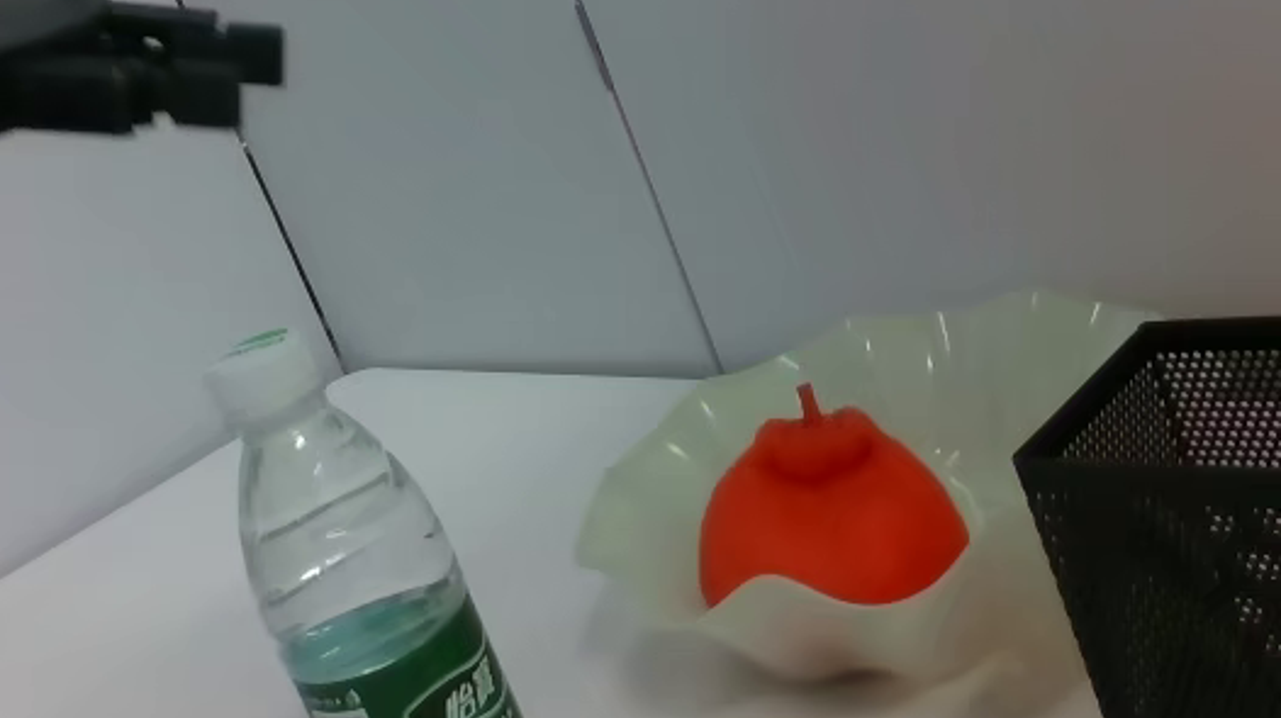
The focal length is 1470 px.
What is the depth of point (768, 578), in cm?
43.3
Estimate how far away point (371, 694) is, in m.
0.431
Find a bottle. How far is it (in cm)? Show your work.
Position in the image: (371, 621)
Edges: (269, 632), (453, 555)
Apparent size = √((453 - 269)² + (632 - 555)²) = 199 px
Physical size ≈ 5.9 cm
Distance from the camera = focal length × physical size / apparent size = 1470 × 5.9 / 199 = 43.6 cm
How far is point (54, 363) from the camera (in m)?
0.985
